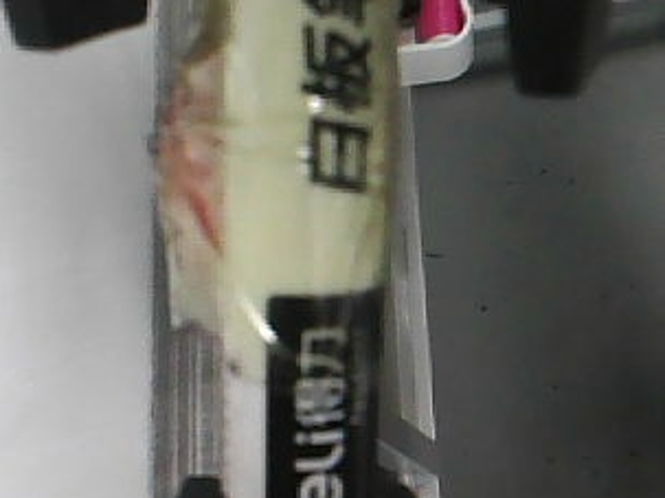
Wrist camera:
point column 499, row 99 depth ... 113.7 centimeters
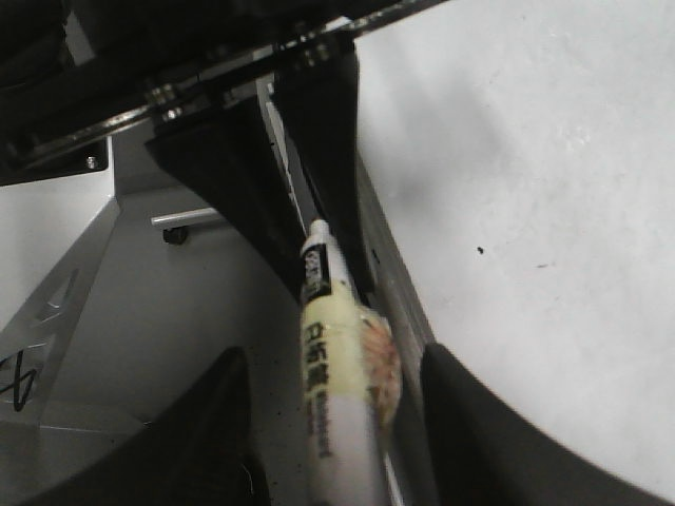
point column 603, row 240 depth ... 20.1 centimeters
